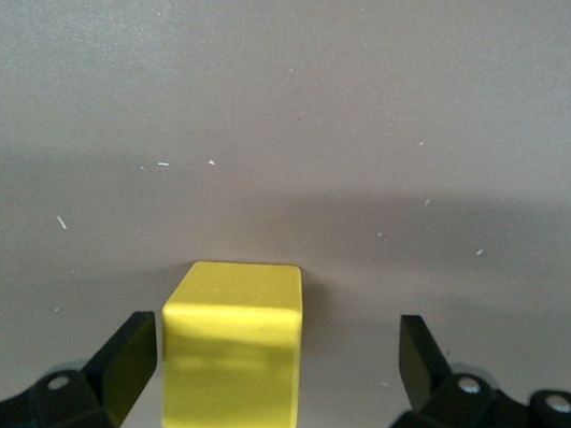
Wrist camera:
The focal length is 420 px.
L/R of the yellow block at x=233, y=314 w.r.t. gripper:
left
